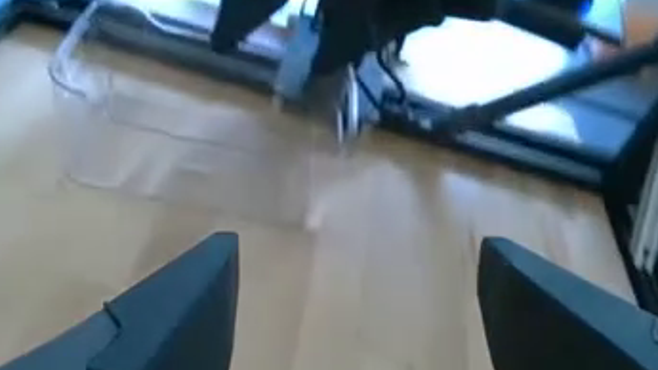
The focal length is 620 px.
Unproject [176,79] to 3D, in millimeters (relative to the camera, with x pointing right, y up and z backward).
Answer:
(-175, 121, -693)

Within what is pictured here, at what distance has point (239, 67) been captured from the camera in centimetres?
71.6

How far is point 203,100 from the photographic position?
0.68 meters

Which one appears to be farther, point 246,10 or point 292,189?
point 292,189

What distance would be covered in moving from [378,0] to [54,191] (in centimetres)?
33.8

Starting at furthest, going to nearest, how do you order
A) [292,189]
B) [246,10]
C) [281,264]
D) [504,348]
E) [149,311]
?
[292,189] → [281,264] → [246,10] → [504,348] → [149,311]

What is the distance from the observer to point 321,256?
563 mm

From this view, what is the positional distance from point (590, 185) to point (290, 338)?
45.2cm

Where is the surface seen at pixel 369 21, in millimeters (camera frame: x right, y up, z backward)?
(23, 95, -357)

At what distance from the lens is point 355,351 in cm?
50.1

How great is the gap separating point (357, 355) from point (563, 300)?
43.8cm

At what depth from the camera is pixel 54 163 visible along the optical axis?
0.55 meters

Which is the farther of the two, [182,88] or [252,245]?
[182,88]

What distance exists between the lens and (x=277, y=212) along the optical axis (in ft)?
1.93

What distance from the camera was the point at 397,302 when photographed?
0.55 meters

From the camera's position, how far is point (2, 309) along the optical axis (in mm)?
438

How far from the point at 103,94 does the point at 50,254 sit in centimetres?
22.0

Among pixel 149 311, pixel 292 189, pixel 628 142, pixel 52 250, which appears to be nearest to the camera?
pixel 149 311

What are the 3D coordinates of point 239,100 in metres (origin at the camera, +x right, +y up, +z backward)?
(-0.103, 0.097, -0.700)

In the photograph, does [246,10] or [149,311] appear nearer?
[149,311]

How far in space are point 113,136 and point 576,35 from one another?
0.75 m

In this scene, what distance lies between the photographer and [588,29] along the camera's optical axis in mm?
993

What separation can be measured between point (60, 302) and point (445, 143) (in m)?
0.46
